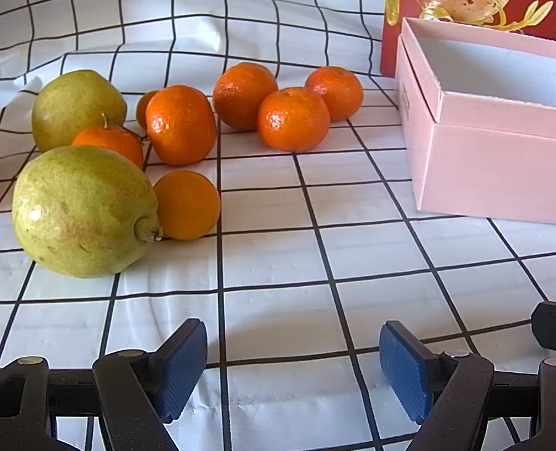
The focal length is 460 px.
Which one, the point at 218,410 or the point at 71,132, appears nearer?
the point at 218,410

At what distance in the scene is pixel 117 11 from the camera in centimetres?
36.5

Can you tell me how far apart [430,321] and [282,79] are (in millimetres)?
283

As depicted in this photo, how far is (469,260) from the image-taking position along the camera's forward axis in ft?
0.682

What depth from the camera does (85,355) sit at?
0.165m

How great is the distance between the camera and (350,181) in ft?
0.871

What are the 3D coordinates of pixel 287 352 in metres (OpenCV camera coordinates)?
(0.003, 0.048, 0.168)

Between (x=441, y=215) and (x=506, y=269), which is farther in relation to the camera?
(x=441, y=215)

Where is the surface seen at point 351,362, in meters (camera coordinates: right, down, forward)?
(0.027, 0.050, 0.164)

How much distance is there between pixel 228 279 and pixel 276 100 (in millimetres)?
131

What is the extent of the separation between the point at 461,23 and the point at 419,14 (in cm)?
4.1

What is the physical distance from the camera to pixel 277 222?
0.235 meters

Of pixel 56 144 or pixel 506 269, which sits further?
pixel 56 144

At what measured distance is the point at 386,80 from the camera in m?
0.417

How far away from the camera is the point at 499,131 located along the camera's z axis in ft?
0.669

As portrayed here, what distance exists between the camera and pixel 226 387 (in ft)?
0.509

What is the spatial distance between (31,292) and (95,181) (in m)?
0.069

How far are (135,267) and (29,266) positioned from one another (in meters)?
0.058

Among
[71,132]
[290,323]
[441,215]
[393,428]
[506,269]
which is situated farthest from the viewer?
[71,132]

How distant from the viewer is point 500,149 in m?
0.209

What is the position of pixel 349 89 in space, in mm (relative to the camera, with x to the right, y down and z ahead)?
(51, -98, 318)

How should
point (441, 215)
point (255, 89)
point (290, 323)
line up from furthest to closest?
point (255, 89) > point (441, 215) > point (290, 323)

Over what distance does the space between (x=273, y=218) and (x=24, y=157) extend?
202 millimetres
